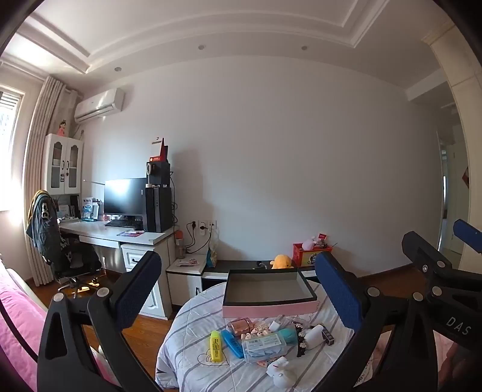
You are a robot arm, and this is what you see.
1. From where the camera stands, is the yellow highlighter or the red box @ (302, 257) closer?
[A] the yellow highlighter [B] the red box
[A]
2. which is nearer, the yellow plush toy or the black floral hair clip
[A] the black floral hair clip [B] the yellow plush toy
[A]
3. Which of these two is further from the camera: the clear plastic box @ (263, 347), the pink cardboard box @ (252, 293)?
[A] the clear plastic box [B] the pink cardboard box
[B]
